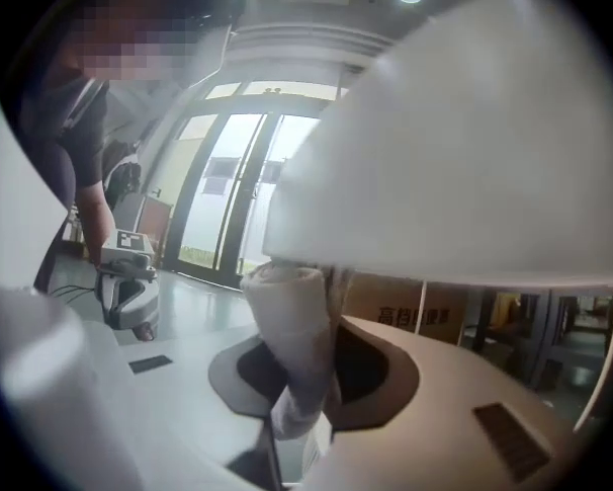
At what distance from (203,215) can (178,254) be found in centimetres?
56.1

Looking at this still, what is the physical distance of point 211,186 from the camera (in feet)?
5.418

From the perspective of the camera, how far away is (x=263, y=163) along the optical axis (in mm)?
1657

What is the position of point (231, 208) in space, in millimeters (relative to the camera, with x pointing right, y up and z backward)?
(-841, 412, -1596)

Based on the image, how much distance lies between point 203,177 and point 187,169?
0.399 metres

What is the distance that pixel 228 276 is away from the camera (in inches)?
59.93

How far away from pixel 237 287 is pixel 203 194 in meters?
1.177

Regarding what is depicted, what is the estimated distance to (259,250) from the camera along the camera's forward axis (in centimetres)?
157.3

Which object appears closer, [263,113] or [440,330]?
[440,330]

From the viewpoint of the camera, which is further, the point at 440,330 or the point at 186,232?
the point at 186,232

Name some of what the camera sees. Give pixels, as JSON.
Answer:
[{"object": "soft white cloth", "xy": [293, 317]}, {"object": "round white desk", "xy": [444, 165]}]

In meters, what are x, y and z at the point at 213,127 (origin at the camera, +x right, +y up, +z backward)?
(-1.395, 1.733, -1.743)

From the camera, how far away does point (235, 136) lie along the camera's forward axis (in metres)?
1.740

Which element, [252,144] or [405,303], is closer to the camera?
[405,303]

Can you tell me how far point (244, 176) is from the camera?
163.2 centimetres

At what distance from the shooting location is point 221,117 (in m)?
1.765

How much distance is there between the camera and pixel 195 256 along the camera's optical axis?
154.8 cm

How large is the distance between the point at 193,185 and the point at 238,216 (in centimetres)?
81.5
